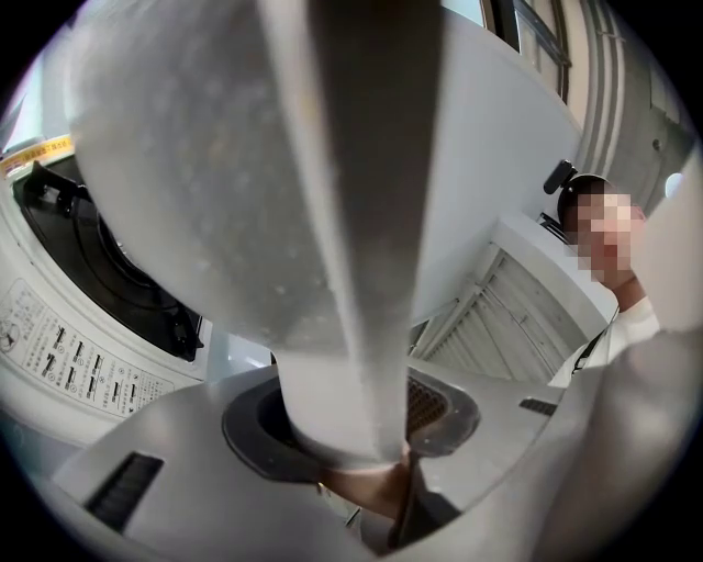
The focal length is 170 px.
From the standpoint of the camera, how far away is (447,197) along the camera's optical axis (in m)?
0.76

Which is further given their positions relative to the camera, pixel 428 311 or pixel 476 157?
pixel 428 311

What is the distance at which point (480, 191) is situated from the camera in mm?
794

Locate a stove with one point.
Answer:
(66,341)

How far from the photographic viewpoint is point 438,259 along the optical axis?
1101 millimetres

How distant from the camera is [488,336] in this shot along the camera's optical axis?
1.62 meters

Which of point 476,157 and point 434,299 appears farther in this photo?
point 434,299

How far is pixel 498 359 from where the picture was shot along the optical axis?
1481mm

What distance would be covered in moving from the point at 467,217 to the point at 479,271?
0.76m

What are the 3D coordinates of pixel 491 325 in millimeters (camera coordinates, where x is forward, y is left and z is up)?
(1560, -1623, -540)

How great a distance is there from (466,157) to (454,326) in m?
2.23

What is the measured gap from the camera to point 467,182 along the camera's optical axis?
72.6cm

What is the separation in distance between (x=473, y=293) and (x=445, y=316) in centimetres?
66.9

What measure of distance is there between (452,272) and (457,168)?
0.89m

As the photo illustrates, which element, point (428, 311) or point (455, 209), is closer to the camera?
point (455, 209)

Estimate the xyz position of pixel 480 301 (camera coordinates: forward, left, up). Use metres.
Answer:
(1.669, -1.520, -0.262)

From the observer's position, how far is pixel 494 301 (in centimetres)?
147.4

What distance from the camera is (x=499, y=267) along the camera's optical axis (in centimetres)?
134.4
